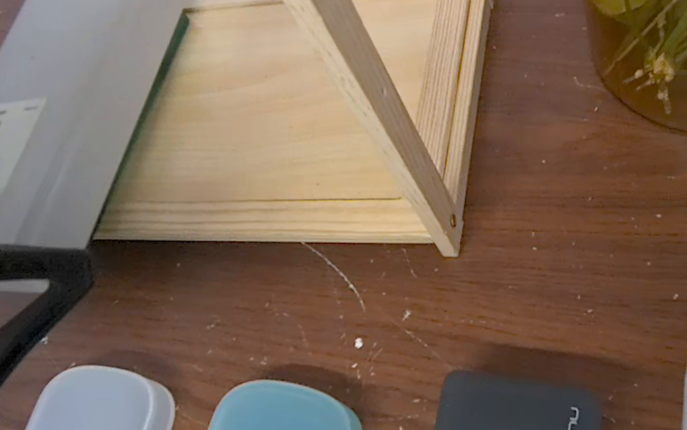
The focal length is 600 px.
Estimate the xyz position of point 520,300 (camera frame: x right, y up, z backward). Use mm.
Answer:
(90, -40, -287)

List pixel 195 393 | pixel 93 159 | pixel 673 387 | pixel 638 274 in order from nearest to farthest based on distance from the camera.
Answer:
pixel 673 387 → pixel 638 274 → pixel 93 159 → pixel 195 393

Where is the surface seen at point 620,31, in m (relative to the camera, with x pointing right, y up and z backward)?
(0.130, 0.080, -0.262)

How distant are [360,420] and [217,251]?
14.0 centimetres

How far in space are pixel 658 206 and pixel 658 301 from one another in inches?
1.85

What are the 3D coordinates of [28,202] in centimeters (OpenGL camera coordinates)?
(-12.3, 0.4, -26.9)

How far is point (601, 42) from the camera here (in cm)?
29.1

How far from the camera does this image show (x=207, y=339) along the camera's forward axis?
356mm

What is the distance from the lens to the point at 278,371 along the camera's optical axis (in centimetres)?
32.8

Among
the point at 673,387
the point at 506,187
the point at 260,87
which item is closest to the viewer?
the point at 673,387

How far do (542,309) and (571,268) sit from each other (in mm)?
25

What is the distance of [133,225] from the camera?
388 millimetres

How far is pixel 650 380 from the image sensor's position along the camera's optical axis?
245 millimetres

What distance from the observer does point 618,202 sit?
0.288 m

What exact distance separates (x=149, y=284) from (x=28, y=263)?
0.158m

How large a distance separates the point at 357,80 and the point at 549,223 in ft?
0.482

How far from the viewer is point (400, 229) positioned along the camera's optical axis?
31.1 cm

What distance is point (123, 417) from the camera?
33.8 centimetres

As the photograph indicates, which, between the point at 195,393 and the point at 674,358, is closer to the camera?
the point at 674,358

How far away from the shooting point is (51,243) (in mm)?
270

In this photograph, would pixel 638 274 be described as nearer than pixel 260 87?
Yes

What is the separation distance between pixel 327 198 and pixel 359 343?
3.04 inches

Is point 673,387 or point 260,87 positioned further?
point 260,87
